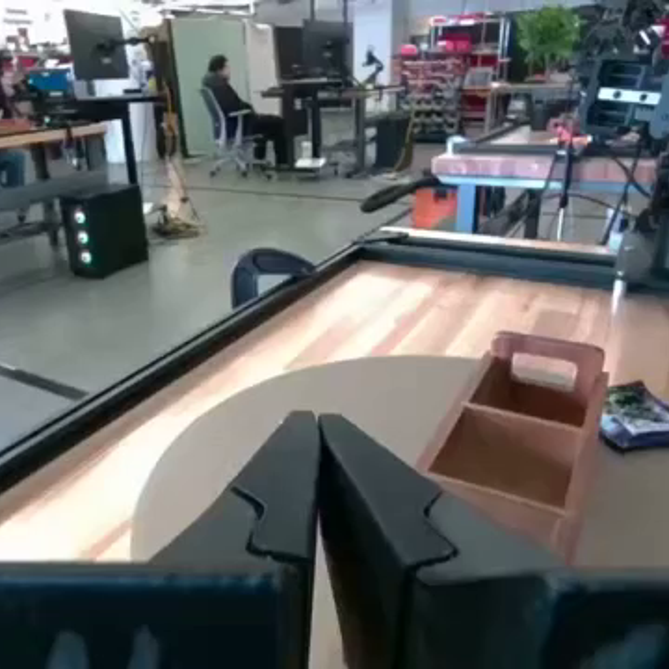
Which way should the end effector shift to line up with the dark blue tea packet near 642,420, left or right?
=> right
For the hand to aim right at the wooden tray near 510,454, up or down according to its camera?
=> down
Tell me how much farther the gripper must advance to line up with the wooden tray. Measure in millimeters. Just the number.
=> 205
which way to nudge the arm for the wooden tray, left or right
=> right
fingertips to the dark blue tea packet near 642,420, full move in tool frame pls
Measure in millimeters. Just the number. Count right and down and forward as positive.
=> (239, 134, 265)
